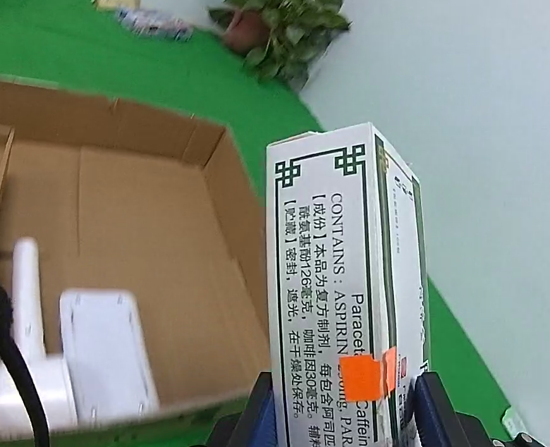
From where the camera is, is the spot at (227, 143) the more distant one compared to the spot at (208, 318)? Yes or no?
Yes.
From where the camera is, is the spot at (521, 349) the more distant one compared to the spot at (267, 137)? Yes or no?
No.
From where the camera is, is the spot at (419, 42) the more distant one compared to the spot at (243, 221)? Yes or no?
Yes.
what is distance of the spot at (533, 324) to the camera
Reply in plain English.
Somewhere near 503 mm.
